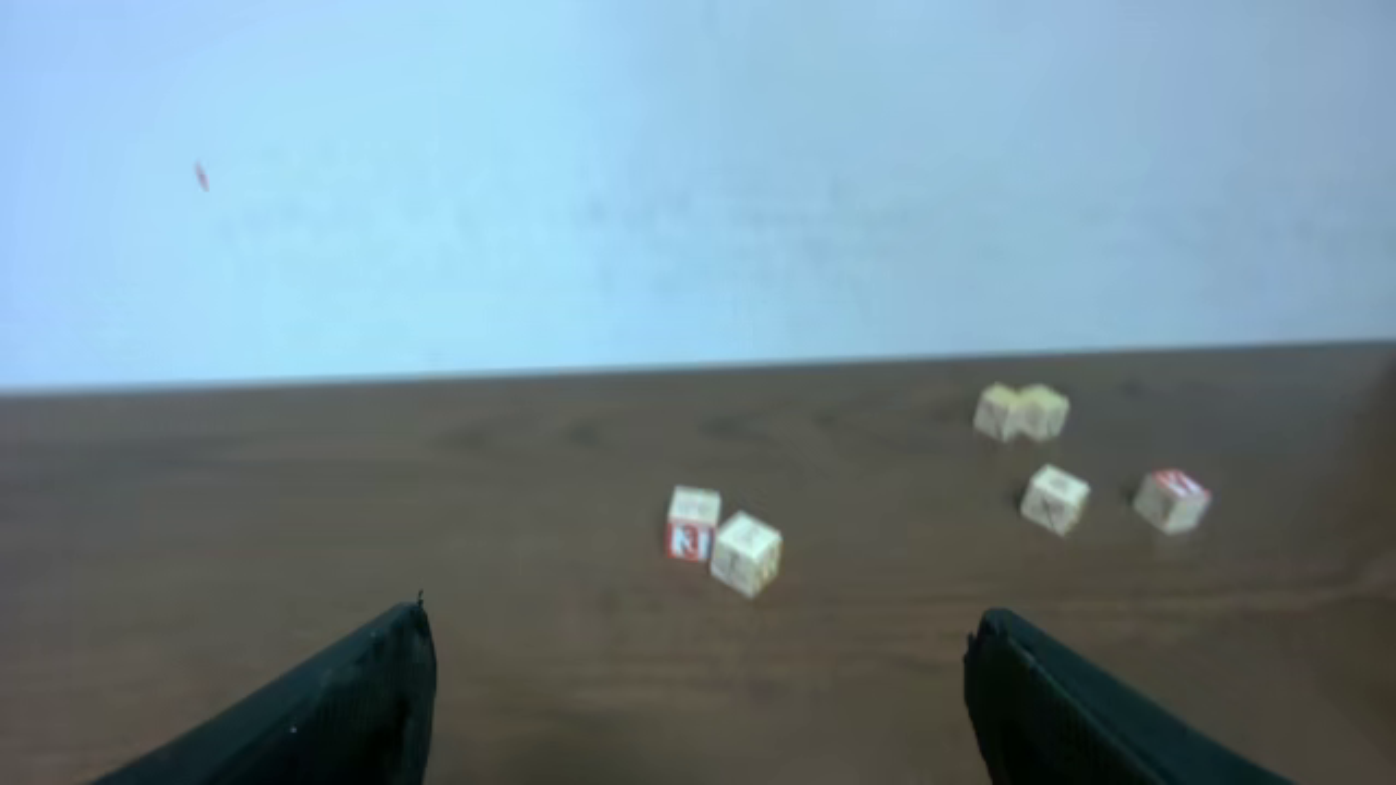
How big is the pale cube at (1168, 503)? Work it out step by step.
Real span: about 4.0 cm
Opposite edges: (1156, 523), (1187, 476)
Span in pixels = sqrt((1187 - 1156)^2 + (523 - 476)^2) = 56 px
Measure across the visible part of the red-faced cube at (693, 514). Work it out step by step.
Real span: about 4.3 cm
Opposite edges: (686, 558), (698, 489)
Span in pixels = sqrt((698 - 686)^2 + (558 - 489)^2) = 70 px
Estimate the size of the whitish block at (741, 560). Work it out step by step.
Real span: about 4.1 cm
Opposite edges: (729, 583), (764, 523)
Span in pixels = sqrt((764 - 729)^2 + (583 - 523)^2) = 69 px
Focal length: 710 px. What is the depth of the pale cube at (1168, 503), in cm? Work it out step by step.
Distance = focal length * real span / span in pixels = 710 * 4.0 / 56 = 50.7 cm
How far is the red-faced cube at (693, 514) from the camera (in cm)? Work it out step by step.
Distance = focal length * real span / span in pixels = 710 * 4.3 / 70 = 43.6 cm
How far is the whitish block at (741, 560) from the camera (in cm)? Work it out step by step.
Distance = focal length * real span / span in pixels = 710 * 4.1 / 69 = 42.2 cm
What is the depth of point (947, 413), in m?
0.616
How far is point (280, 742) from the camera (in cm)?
6.3
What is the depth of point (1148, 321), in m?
0.739
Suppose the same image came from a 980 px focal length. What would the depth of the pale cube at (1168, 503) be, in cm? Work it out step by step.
Distance = focal length * real span / span in pixels = 980 * 4.0 / 56 = 70.0 cm
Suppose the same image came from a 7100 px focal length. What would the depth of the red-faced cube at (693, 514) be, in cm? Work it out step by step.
Distance = focal length * real span / span in pixels = 7100 * 4.3 / 70 = 436.1 cm
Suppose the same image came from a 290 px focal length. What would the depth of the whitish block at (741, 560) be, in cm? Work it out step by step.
Distance = focal length * real span / span in pixels = 290 * 4.1 / 69 = 17.2 cm
